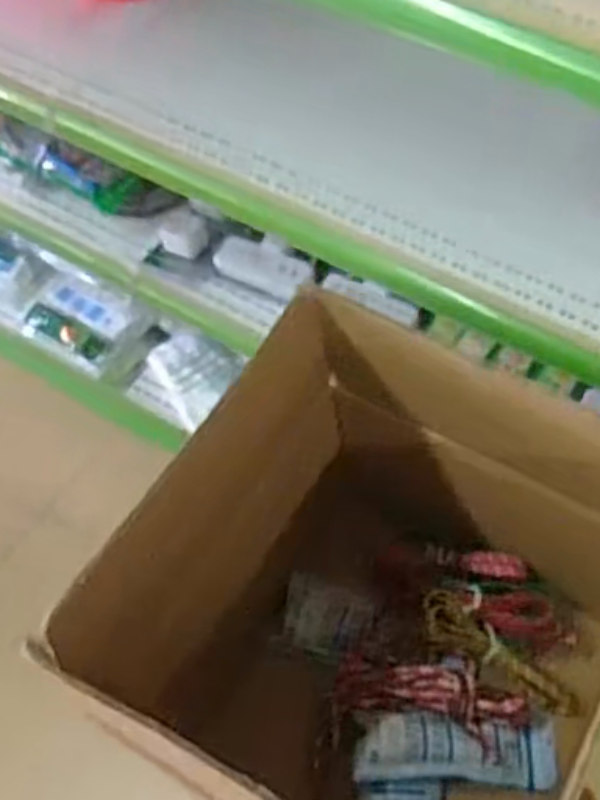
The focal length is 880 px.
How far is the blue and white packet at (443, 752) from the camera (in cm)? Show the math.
Opposite edges: (355, 746), (556, 756)
Real span ≈ 23.3 cm
Apparent span = sqrt((556 - 355)^2 + (756 - 746)^2) = 201 px
Depth = focal length * real span / apparent span = 880 * 23.3 / 201 = 102.0 cm
